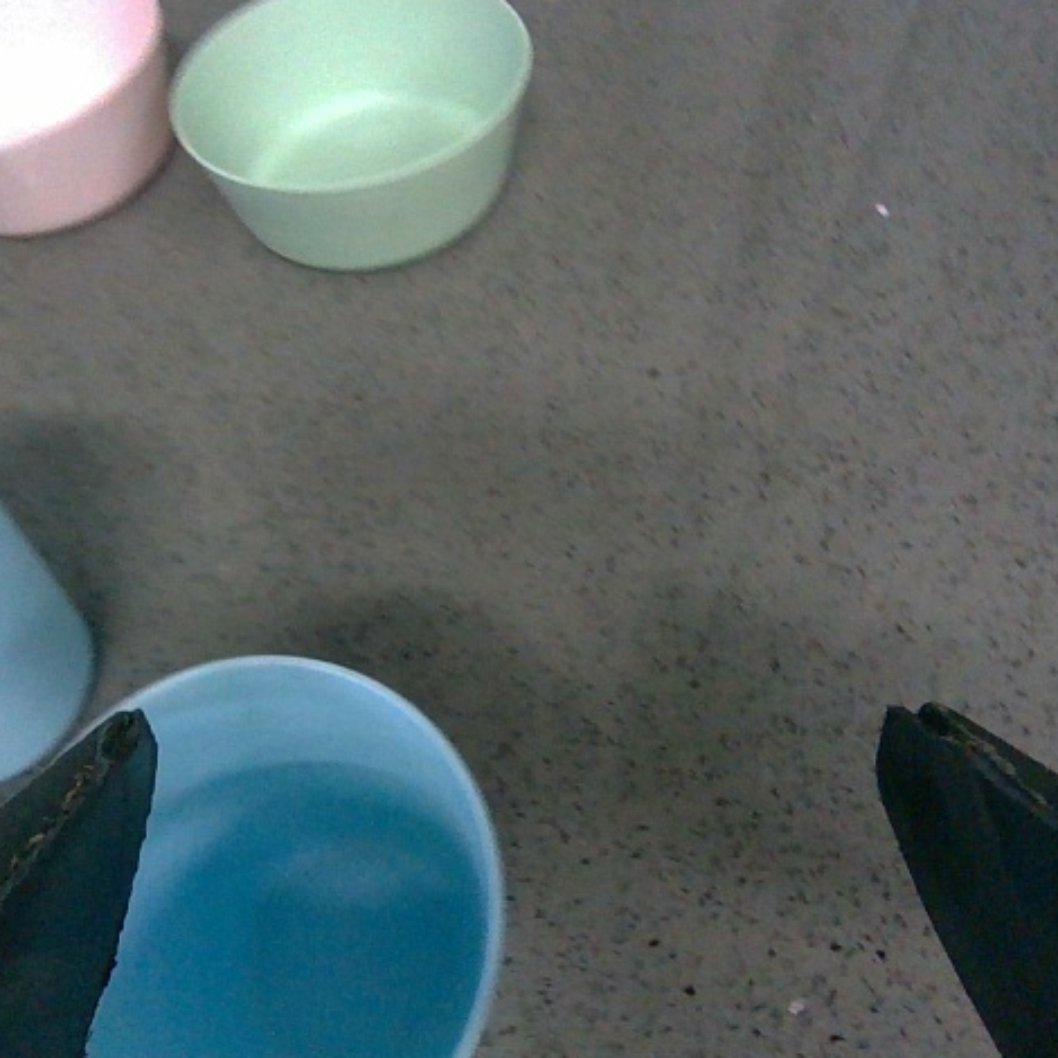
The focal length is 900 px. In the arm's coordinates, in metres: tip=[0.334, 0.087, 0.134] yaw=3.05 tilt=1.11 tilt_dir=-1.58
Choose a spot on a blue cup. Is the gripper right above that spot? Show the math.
Blue cup: pixel (314, 912)
Spot straight below the gripper: (533, 920)
Error right in the image ≈ -0.050 m
Error up in the image ≈ 0.002 m
Image right, in the arm's axes = (cos(yaw), sin(yaw)) = (cos(3.05), sin(3.05)) = (-0.996, 0.091)
Image up, in the arm's axes = (-sin(yaw), cos(yaw)) = (-0.091, -0.996)
Move = error right · image right + error up · image up = -0.050 · (-0.996, 0.091) + 0.002 · (-0.091, -0.996) = (0.050, -0.007) m
New position = tip + move = (0.334, 0.087) + (0.050, -0.007) = (0.384, 0.080) m
Distance to move = √(0.050² + (-0.007)²) = 0.050 m
Lined up (within 0.02 m)? 0.050 ≥ 0.02, so no
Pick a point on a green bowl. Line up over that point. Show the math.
Green bowl: pixel (350, 106)
Spot straight below the gripper: (533, 920)
Error right in the image ≈ -0.053 m
Error up in the image ≈ 0.296 m
Image right, in the arm's axes = (cos(yaw), sin(yaw)) = (cos(3.05), sin(3.05)) = (-0.996, 0.091)
Image up, in the arm's axes = (-sin(yaw), cos(yaw)) = (-0.091, -0.996)
Move = error right · image right + error up · image up = -0.053 · (-0.996, 0.091) + 0.296 · (-0.091, -0.996) = (0.026, -0.300) m
New position = tip + move = (0.334, 0.087) + (0.026, -0.300) = (0.360, -0.213) m
Distance to move = √(0.026² + (-0.300)²) = 0.301 m
Already lined up (within 0.02 m)? 0.301 ≥ 0.02, so no
